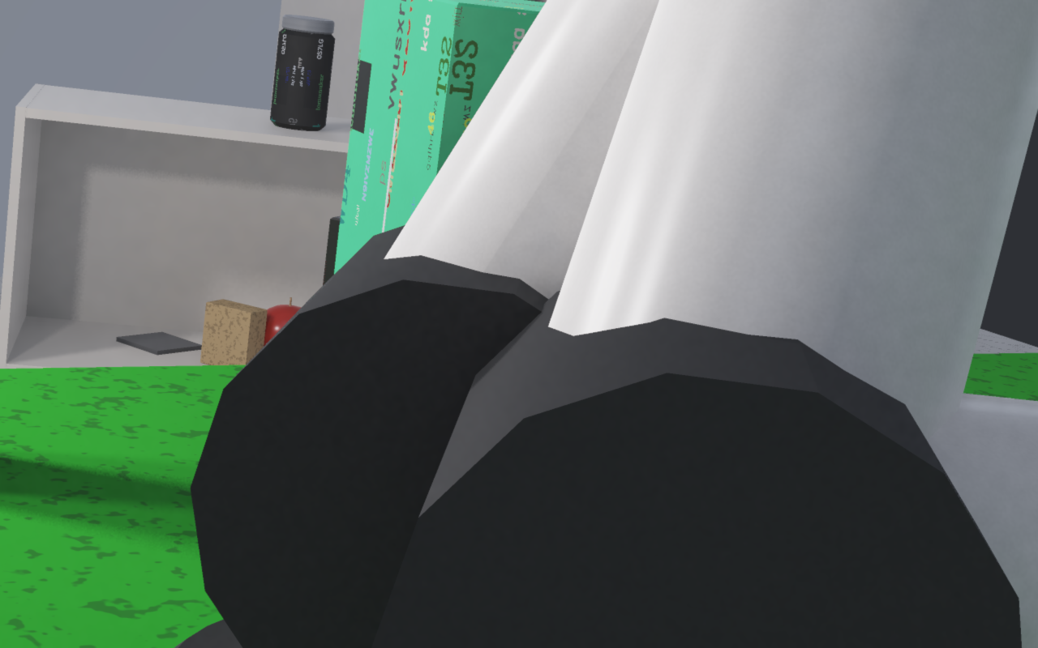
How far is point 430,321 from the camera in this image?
39.0 cm

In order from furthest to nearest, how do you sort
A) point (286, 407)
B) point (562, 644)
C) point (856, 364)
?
point (286, 407) → point (856, 364) → point (562, 644)

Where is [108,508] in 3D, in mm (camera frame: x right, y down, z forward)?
(-144, 65, 676)

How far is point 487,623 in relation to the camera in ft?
0.97

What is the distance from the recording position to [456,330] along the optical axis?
0.39m

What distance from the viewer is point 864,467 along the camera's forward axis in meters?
0.29

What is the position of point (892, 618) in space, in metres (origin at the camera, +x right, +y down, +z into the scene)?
(0.056, 0.044, 0.291)

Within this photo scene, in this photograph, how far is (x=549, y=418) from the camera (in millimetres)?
289

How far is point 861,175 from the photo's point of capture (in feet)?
1.10

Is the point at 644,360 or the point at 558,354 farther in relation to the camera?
the point at 558,354

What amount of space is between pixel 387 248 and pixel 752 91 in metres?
0.14

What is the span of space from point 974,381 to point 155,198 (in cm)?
146.7

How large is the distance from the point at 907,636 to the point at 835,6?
0.382 ft

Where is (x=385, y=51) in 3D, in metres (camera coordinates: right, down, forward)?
(-0.038, -0.077, 0.546)

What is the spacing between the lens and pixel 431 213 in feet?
1.39

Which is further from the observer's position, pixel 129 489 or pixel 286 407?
pixel 129 489

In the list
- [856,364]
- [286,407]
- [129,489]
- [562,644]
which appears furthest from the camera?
[129,489]

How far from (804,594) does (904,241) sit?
74 millimetres

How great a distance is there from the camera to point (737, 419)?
0.942 feet

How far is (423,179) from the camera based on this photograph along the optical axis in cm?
51.7

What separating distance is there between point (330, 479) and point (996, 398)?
134 mm

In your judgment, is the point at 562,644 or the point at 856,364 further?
the point at 856,364
